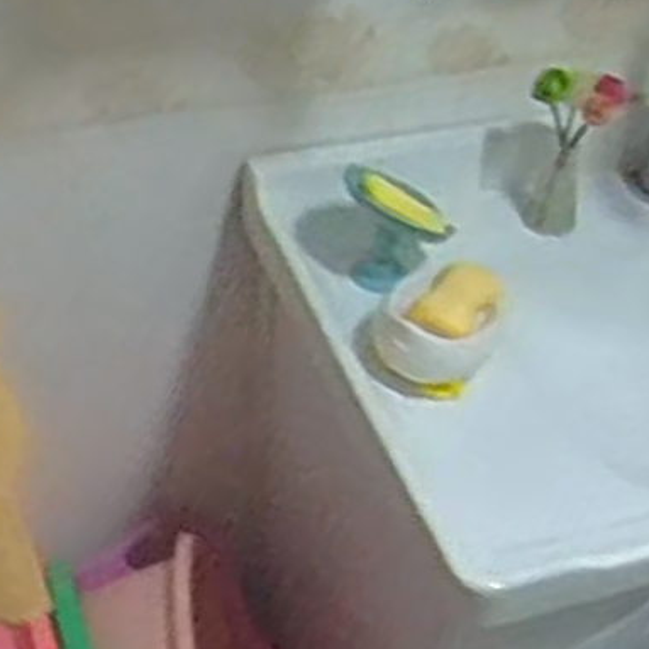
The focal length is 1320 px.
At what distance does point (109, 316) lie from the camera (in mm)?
1255

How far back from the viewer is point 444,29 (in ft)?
3.567

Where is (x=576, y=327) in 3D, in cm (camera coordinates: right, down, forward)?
(22.4, 0.4, 118.2)

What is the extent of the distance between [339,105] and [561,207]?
0.701 feet

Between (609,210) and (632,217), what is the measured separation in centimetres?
2.3

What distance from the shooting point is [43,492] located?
1.332 m

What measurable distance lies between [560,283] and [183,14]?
0.410 m

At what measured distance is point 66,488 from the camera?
1340 millimetres

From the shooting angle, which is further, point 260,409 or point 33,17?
point 260,409

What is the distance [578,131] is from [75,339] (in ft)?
1.655

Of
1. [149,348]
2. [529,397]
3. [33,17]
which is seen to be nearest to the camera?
[33,17]

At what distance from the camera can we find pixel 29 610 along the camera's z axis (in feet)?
2.295

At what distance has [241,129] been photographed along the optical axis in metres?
1.127

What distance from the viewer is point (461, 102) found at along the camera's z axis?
115.5 centimetres

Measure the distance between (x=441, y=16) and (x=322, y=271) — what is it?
22.5 centimetres

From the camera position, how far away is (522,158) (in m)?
1.199

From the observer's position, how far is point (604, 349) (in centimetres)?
119.2

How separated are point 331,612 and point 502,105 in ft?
1.870

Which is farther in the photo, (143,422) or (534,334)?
(143,422)

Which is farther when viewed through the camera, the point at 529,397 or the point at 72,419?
the point at 72,419

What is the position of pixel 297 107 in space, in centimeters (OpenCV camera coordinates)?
(-2.3, -18.0, 112.2)

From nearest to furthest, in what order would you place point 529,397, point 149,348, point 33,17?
1. point 33,17
2. point 529,397
3. point 149,348

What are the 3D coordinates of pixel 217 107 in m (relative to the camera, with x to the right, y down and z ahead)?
(-0.088, -0.177, 1.105)
